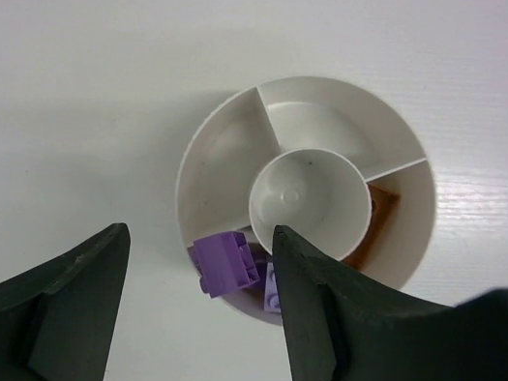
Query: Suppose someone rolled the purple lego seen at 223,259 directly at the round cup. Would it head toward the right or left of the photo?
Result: right
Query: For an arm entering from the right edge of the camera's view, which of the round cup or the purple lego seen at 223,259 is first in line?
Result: the round cup
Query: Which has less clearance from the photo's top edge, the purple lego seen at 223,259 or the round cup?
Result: the round cup
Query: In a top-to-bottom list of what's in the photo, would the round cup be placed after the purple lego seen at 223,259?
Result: no
